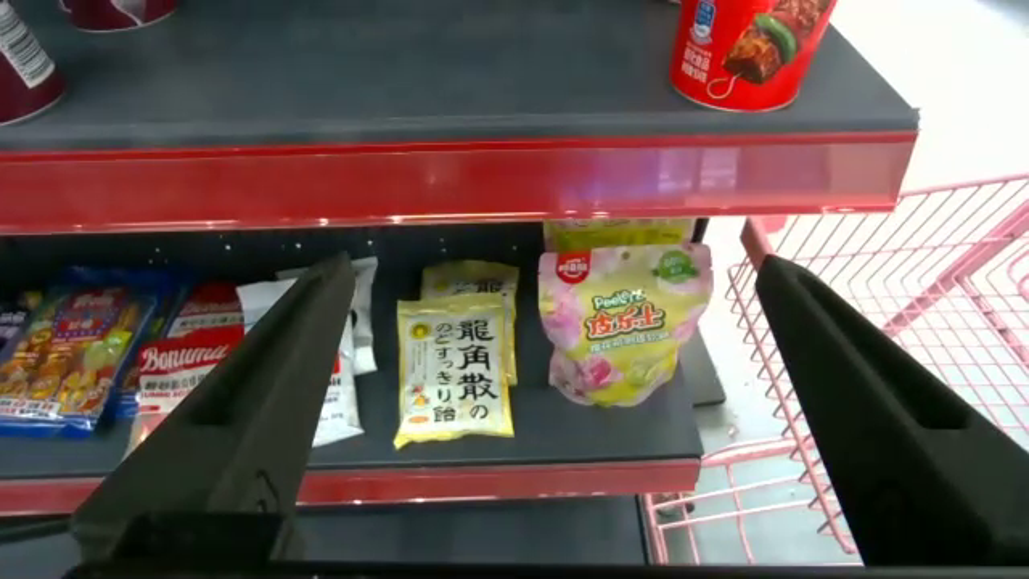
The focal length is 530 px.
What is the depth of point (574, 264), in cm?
51.3
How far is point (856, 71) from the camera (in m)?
0.270
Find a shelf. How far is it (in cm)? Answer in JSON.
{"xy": [481, 177], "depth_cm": 25.5}
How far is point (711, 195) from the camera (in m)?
0.263
